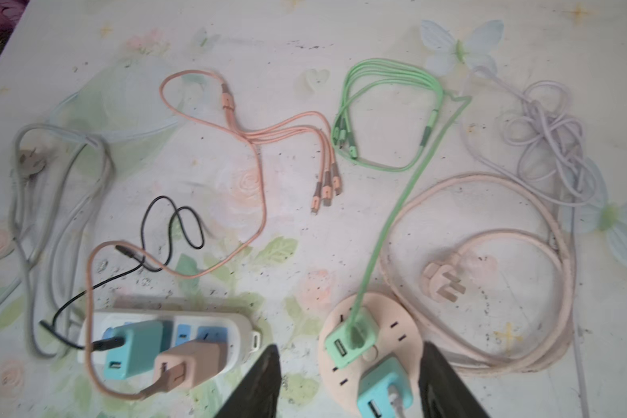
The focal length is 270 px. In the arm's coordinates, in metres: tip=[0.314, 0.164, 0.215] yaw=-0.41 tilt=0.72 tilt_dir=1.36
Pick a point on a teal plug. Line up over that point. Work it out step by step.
Teal plug: at (387, 374)
Spot straight below the gripper: (378, 305)
Gap right in the picture: about 0.008 m
Gap up in the picture: about -0.043 m
Picture right, in the arm's axes = (cos(yaw), sin(yaw)) = (cos(-0.41), sin(-0.41)) = (0.917, -0.399)
Picture up, in the arm's axes = (-sin(yaw), cos(yaw)) = (0.399, 0.917)
Move = gap right * picture right + gap up * picture up = 0.008 * (0.917, -0.399) + (-0.043) * (0.399, 0.917) = (-0.010, -0.043) m
Goal = tip + move = (0.314, 0.164) + (-0.010, -0.043) = (0.304, 0.121) m
Length of the move = sqrt((-0.010)^2 + (-0.043)^2) = 0.044 m
Lined up before the move (within 0.02 m)? 0.044 >= 0.02, so no
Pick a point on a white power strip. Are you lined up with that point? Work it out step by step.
White power strip: at (222, 328)
Spot straight below the gripper: (378, 305)
Gap right in the picture: about -0.162 m
Gap up in the picture: about -0.023 m
Picture right, in the arm's axes = (cos(yaw), sin(yaw)) = (cos(-0.41), sin(-0.41)) = (0.917, -0.399)
Picture up, in the arm's axes = (-sin(yaw), cos(yaw)) = (0.399, 0.917)
Move = gap right * picture right + gap up * picture up = -0.162 * (0.917, -0.399) + (-0.023) * (0.399, 0.917) = (-0.158, 0.044) m
Goal = tip + move = (0.314, 0.164) + (-0.158, 0.044) = (0.156, 0.208) m
Length of the move = sqrt((-0.158)^2 + 0.044^2) = 0.164 m
Lined up (within 0.02 m)? 0.164 >= 0.02, so no
